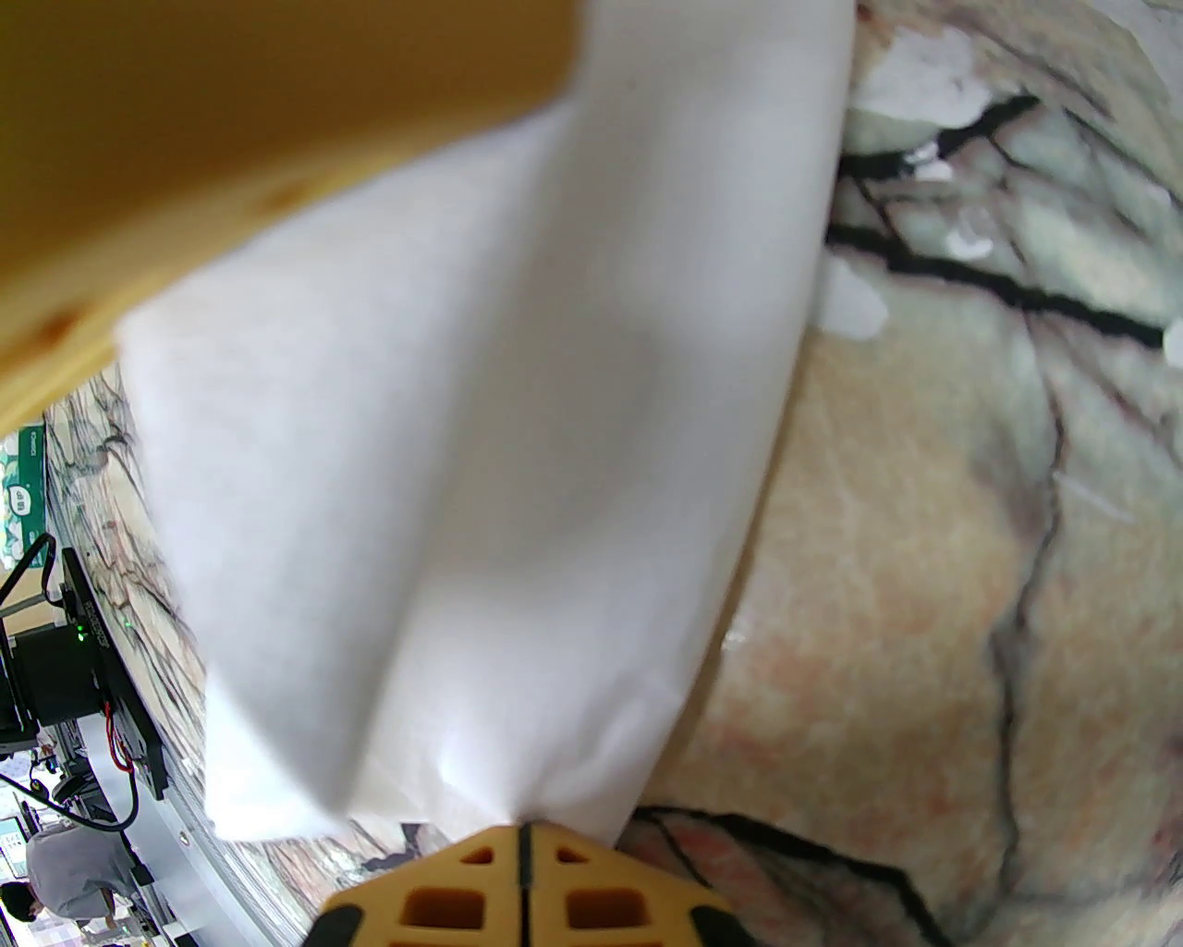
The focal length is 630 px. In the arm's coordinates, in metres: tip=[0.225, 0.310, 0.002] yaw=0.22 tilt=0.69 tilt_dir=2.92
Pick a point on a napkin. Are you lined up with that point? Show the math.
Napkin: at (441, 629)
Going straight down, the gripper lands at: (558, 778)
Gap right in the image ≈ -0.010 m
Gap up in the image ≈ 0.031 m
Image right, in the arm's axes = (cos(yaw), sin(yaw)) = (cos(0.22), sin(0.22)) = (0.976, 0.218)
Image up, in the arm's axes = (-sin(yaw), cos(yaw)) = (-0.218, 0.976)
Move = gap right × image right + gap up × image up = -0.010 × (0.976, 0.218) + 0.031 × (-0.218, 0.976) = (-0.017, 0.028) m
Goal = tip + move = (0.225, 0.310) + (-0.017, 0.028) = (0.208, 0.338) m
Length of the move = √((-0.017)² + 0.028²) = 0.033 m
Lined up (within 0.02 m)? 0.033 ≥ 0.02, so no
